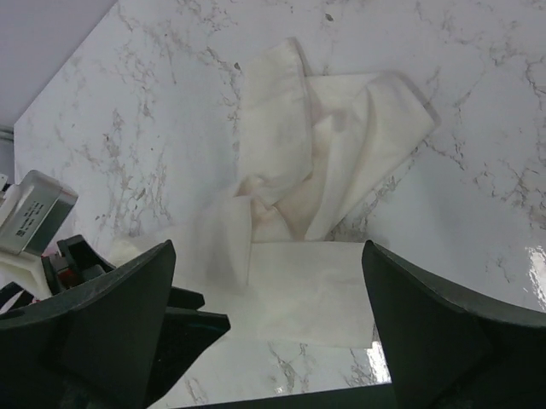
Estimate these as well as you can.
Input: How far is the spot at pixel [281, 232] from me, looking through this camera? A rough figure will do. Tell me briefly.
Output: About 12 inches.
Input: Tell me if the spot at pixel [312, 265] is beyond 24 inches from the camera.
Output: No
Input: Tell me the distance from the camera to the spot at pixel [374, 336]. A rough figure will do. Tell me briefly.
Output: Roughly 11 inches from the viewpoint.
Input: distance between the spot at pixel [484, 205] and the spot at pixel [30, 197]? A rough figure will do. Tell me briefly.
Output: About 12 inches, straight-line.
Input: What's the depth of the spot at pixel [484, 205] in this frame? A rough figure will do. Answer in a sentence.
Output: The camera is 10 inches from the spot at pixel [484, 205].
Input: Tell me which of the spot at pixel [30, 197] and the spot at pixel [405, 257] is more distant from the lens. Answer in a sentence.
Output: It's the spot at pixel [405, 257].
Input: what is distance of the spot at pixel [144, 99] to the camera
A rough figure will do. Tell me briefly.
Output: 21 inches, roughly.
